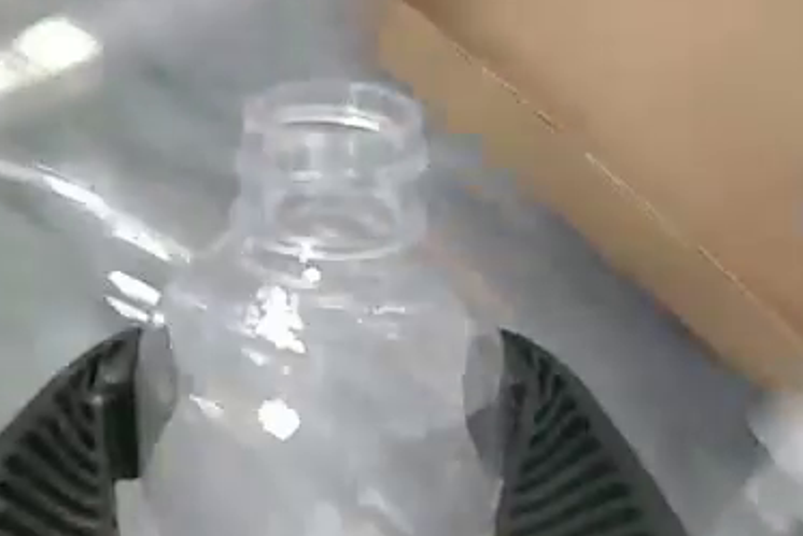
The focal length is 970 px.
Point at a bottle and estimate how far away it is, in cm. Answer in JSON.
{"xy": [317, 422], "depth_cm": 12.5}
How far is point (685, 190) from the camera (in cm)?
31.2
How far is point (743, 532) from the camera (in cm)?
26.1
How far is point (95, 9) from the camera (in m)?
0.249
